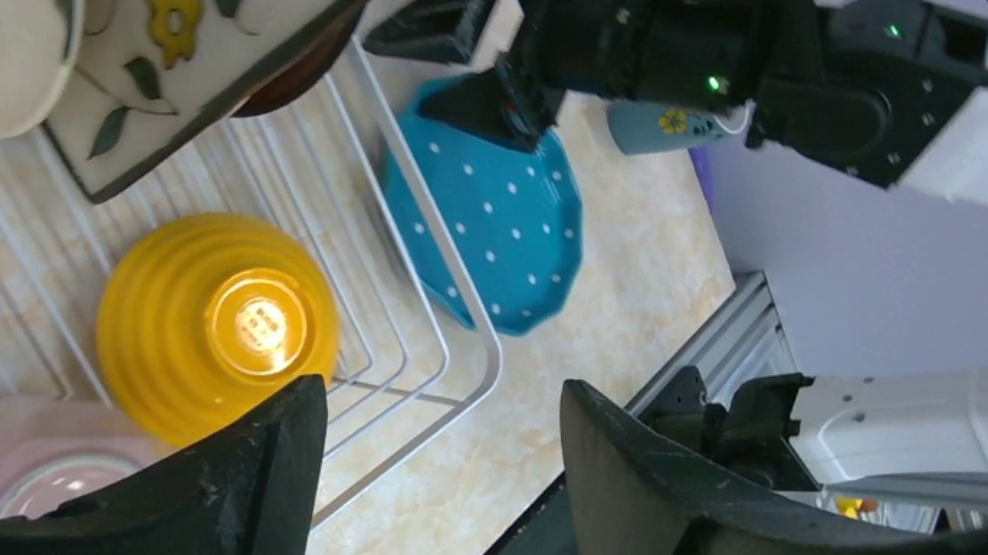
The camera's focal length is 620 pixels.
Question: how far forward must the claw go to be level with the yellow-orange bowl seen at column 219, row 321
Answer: 9.4 centimeters.

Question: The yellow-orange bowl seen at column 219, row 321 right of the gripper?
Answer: No.

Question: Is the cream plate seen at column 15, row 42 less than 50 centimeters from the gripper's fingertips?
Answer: Yes.

